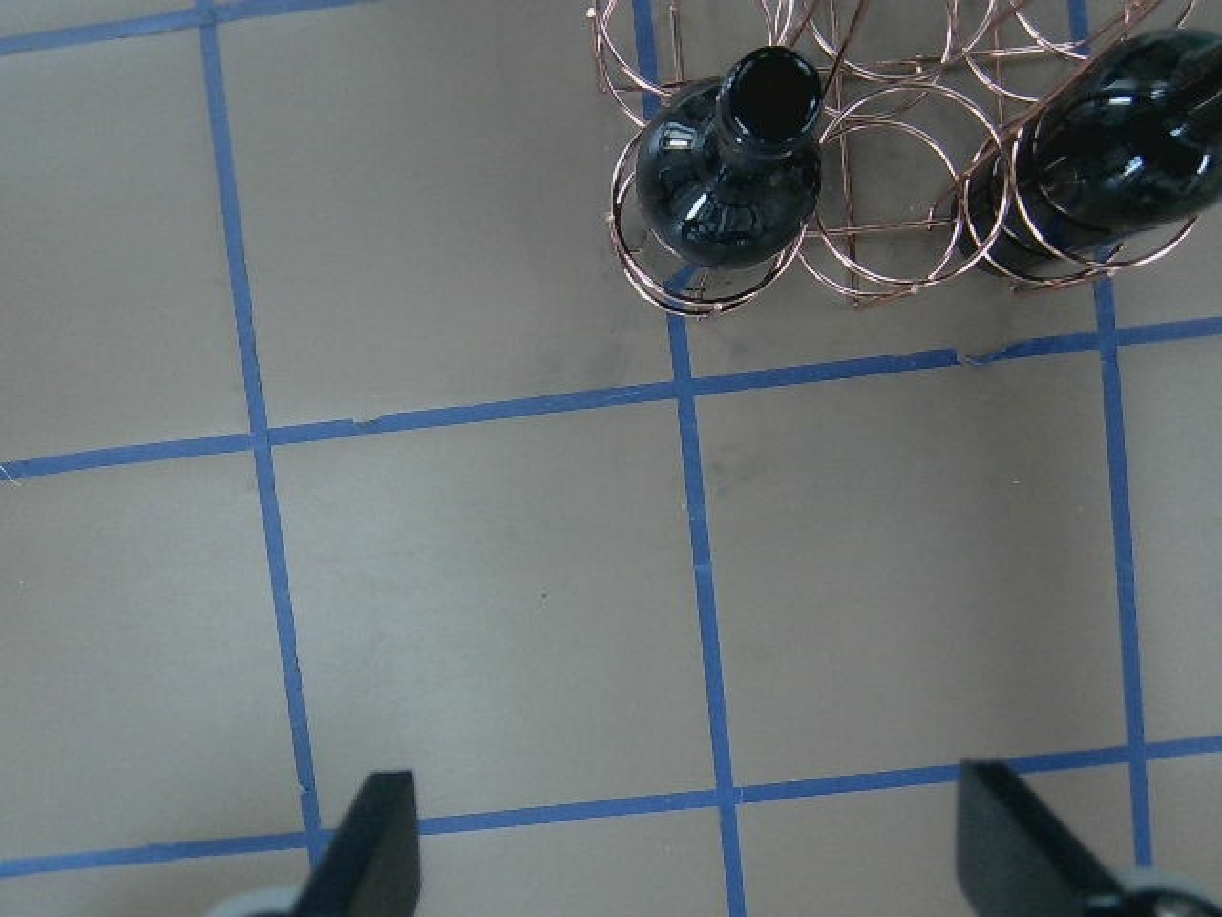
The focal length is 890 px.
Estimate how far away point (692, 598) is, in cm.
51.1
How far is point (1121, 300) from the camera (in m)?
0.494
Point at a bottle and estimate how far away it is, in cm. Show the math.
Position in the image: (701, 209)
Opposite edges: (638, 154), (818, 158)
Span in pixels = √((818 − 638)² + (158 − 154)²) = 180 px
Real span ≈ 6.7 cm
Distance = focal length × real span / span in pixels = 890 × 6.7 / 180 = 33.1 cm
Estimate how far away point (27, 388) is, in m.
0.512
